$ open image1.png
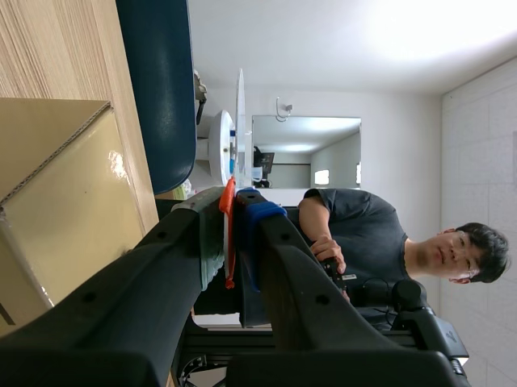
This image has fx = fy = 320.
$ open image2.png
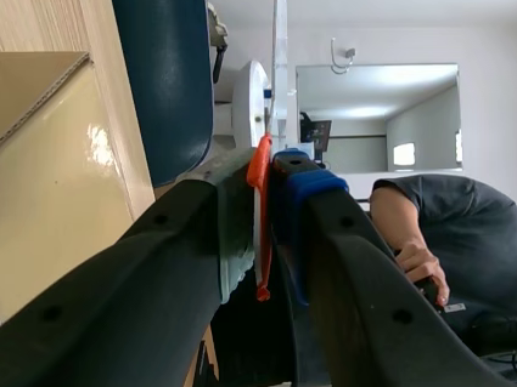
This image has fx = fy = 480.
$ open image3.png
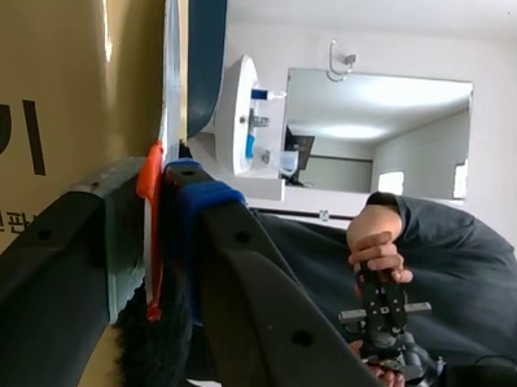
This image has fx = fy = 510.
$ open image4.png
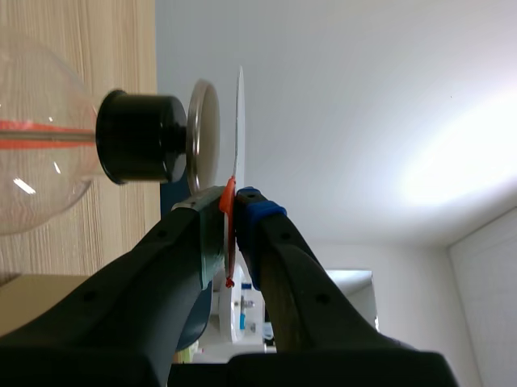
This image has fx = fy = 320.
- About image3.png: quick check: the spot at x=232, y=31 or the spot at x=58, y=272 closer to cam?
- The spot at x=58, y=272 is in front.
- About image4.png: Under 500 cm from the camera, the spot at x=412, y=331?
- Yes
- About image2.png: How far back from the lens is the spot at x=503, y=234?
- Approximately 102.4 cm.
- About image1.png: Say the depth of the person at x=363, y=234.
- Close to 107.5 cm.
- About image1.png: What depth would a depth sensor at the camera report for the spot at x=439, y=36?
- Its depth is about 178.3 cm.
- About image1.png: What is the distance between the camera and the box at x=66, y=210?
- It's about 13.1 cm away.
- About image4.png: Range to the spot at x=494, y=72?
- About 113.9 cm.
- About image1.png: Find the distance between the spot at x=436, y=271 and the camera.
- It's roughly 104.8 cm from the lens.
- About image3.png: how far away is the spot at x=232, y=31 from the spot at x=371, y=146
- Best guess: 113.7 cm.
